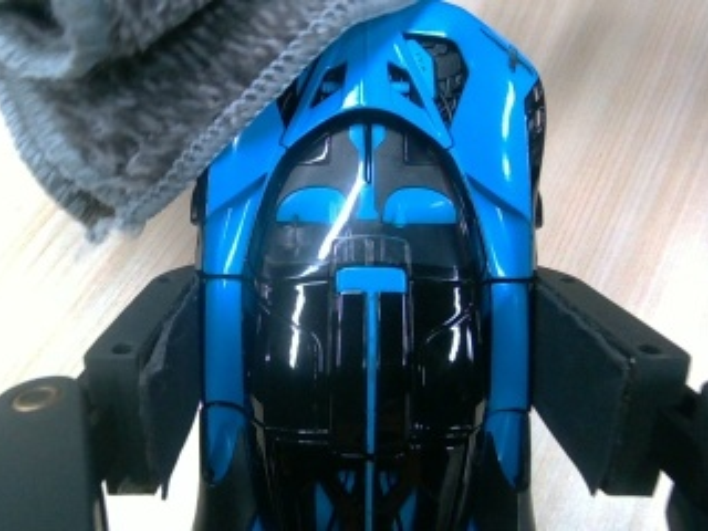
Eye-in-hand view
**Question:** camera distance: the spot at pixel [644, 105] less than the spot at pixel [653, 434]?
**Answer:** no

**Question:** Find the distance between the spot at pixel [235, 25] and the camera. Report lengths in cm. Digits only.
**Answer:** 8

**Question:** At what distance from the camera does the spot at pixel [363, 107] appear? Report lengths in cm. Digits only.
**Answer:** 8

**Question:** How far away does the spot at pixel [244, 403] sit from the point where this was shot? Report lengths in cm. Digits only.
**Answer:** 8

